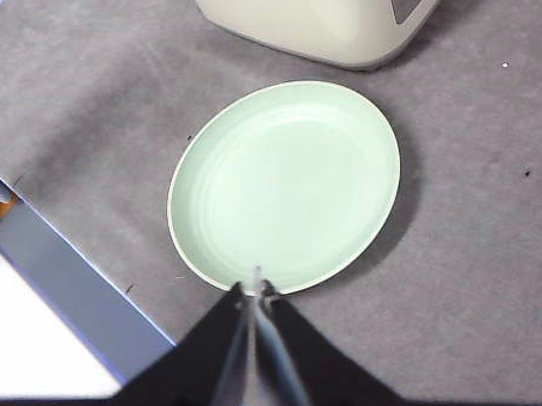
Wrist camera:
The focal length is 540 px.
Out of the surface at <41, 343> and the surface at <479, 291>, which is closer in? Checking the surface at <41, 343> against the surface at <479, 291>, the one with less depth is the surface at <479, 291>.
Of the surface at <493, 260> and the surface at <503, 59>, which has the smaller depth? Between the surface at <493, 260> and the surface at <503, 59>, the one more in the foreground is the surface at <493, 260>.
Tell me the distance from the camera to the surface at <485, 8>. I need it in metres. The distance from the camera to the surface at <485, 8> is 0.475 m.
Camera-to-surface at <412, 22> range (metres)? From the look of it, the surface at <412, 22> is 0.453 m from the camera.
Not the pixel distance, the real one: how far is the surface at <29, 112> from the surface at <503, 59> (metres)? The distance of the surface at <29, 112> from the surface at <503, 59> is about 0.520 m.
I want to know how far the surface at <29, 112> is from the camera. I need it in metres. The camera is separated from the surface at <29, 112> by 0.642 m.
